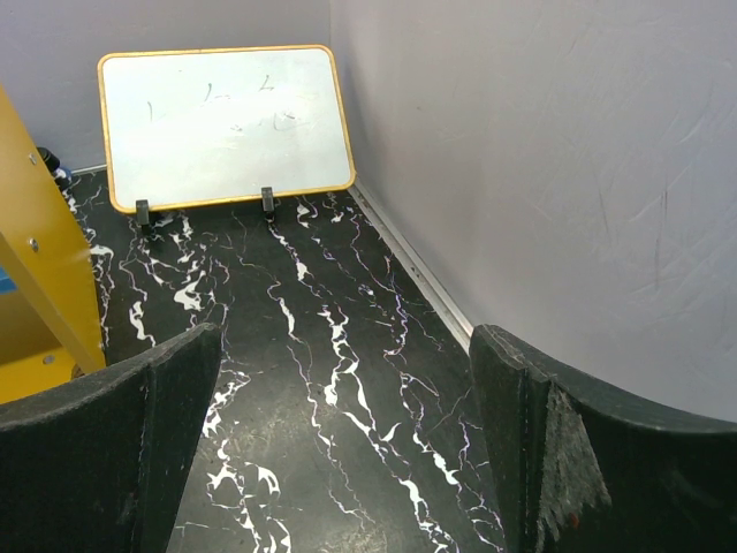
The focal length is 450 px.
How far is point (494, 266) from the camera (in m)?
0.445
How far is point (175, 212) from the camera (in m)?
0.578
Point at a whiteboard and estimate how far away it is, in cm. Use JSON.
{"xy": [205, 126], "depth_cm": 56.8}
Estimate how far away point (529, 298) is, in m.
0.408
